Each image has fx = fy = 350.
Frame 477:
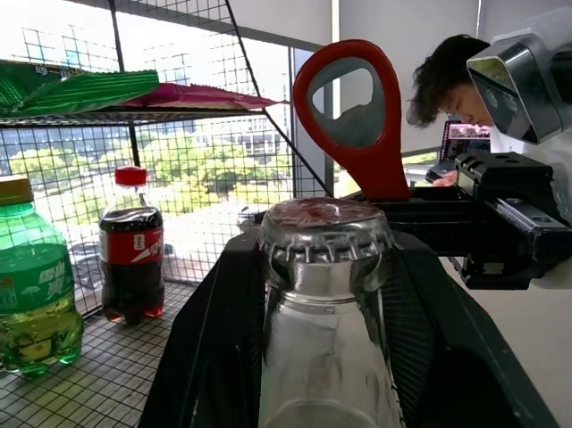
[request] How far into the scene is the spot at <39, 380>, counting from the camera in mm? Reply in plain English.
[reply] About 283 millimetres from the camera.
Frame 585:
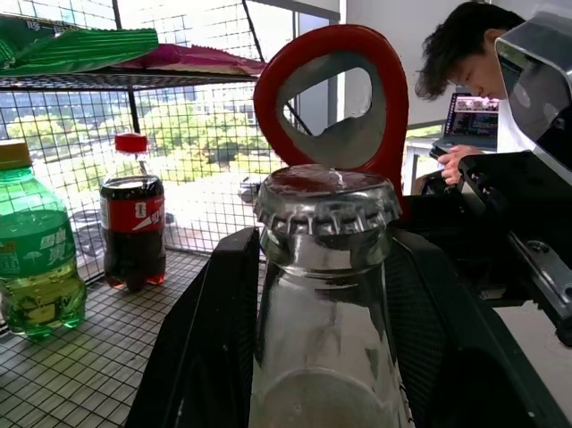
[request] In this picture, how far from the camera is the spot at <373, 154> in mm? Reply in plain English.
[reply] Maybe 100 millimetres.
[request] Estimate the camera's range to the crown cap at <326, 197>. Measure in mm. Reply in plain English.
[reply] I'd say 71 millimetres.
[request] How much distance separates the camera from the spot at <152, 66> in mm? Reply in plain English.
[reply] Roughly 195 millimetres.
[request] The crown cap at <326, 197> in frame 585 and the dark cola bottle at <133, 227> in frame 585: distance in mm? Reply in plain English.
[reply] Somewhere around 313 millimetres.
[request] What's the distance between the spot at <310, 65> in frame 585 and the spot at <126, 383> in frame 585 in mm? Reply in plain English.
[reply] They're about 249 millimetres apart.
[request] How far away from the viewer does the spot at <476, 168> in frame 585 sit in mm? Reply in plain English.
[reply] I'd say 137 millimetres.
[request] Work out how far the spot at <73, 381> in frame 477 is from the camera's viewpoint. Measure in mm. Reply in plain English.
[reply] Looks like 280 millimetres.
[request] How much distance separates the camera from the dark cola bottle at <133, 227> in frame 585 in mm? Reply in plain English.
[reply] Approximately 342 millimetres.
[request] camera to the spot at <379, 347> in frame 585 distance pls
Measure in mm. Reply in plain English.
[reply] About 85 millimetres.
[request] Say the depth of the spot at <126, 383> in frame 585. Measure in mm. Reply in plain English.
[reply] It's 244 millimetres away.
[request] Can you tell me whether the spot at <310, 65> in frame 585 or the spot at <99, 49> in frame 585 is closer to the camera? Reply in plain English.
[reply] The spot at <310, 65> in frame 585, it seems.
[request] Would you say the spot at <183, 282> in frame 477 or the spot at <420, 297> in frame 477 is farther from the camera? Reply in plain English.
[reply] The farther one is the spot at <183, 282> in frame 477.
